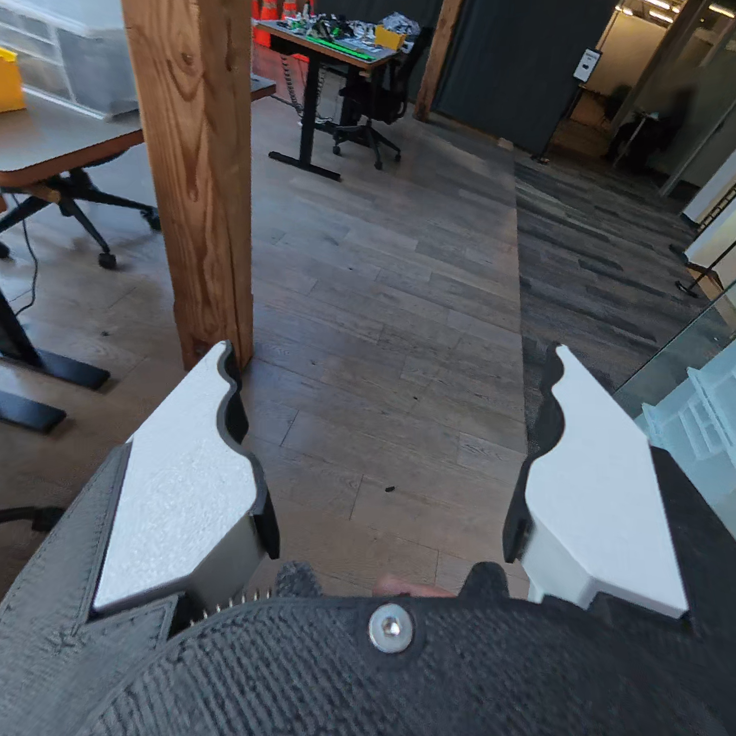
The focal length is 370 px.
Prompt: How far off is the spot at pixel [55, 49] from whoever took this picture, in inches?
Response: 35.2 in

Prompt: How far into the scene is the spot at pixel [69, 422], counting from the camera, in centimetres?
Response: 122.6 cm

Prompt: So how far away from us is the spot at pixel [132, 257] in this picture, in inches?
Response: 71.3 in

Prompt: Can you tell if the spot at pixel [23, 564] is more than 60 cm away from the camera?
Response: yes

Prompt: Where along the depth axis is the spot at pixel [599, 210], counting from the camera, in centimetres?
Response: 417.7 cm

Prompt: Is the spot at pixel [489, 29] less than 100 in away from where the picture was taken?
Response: no

